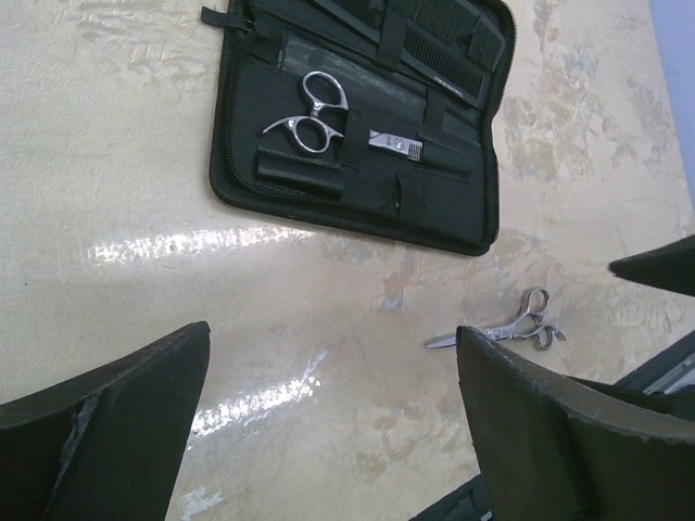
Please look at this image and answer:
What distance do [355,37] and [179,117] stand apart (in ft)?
0.432

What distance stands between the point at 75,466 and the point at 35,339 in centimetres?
13.9

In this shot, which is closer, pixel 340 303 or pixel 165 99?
pixel 165 99

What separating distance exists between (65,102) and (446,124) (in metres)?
0.248

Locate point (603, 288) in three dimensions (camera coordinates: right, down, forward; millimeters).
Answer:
(259, 25, 438)

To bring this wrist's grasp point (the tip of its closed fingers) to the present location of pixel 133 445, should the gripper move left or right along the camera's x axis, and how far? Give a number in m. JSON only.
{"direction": "left", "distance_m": 0.042}

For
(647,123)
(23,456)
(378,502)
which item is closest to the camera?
(23,456)

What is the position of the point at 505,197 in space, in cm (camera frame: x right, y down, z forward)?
(13.1, -5.8, 36.7)

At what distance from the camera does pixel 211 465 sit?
0.214 m

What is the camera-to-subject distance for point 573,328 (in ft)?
1.311

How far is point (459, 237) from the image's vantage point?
0.308 metres

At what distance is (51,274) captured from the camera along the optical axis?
7.37 inches

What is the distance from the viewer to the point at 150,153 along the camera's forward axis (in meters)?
0.215

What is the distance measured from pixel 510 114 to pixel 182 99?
28.8cm

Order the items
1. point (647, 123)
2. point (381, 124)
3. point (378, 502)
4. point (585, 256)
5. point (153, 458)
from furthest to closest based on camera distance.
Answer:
point (647, 123) > point (585, 256) > point (381, 124) > point (378, 502) > point (153, 458)

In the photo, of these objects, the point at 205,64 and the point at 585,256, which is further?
the point at 585,256

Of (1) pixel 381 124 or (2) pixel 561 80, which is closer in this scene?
(1) pixel 381 124

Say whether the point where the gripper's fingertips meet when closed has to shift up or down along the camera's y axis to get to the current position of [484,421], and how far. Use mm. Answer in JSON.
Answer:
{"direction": "down", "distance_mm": 18}

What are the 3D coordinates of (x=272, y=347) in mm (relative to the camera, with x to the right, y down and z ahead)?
(-46, 47, 238)

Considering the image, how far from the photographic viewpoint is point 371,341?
0.275 metres

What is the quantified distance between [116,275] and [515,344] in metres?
0.296

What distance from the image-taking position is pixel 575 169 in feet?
1.424

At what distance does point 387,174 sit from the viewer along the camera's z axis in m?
0.286

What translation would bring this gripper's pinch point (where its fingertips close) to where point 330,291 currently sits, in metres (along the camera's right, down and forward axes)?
(-0.007, -0.007, 0.114)

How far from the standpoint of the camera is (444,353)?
0.308 meters

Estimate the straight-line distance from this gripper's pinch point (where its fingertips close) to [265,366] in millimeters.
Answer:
101

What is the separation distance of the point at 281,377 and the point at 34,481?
177mm
